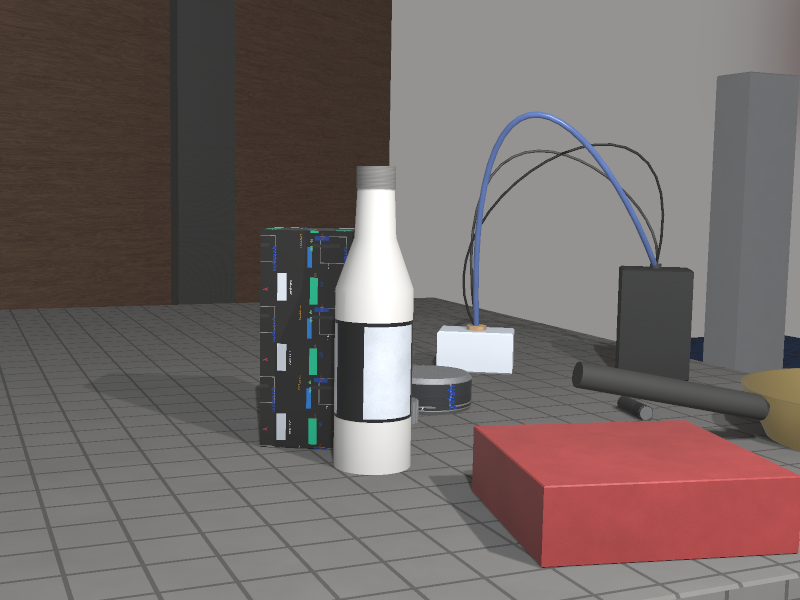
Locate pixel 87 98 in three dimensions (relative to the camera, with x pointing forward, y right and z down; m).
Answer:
(3.651, -1.093, -0.705)

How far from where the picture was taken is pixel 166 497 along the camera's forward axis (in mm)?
720

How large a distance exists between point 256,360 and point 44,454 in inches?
18.71

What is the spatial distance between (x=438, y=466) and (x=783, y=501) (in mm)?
275

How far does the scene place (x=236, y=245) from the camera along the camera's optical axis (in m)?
4.545

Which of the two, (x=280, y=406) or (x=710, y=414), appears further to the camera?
(x=710, y=414)

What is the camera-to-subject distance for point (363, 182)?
2.558 feet

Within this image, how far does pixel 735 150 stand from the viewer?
3.336 m

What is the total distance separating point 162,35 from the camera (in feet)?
13.126

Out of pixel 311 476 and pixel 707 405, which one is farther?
pixel 707 405

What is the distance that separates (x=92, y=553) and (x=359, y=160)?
5.017 m

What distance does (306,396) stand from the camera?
855mm

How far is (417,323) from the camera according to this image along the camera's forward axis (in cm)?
166.7

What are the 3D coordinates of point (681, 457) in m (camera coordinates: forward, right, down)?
(0.663, 0.179, 0.100)

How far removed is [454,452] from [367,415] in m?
0.110

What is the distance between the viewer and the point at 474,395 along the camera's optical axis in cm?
109.5
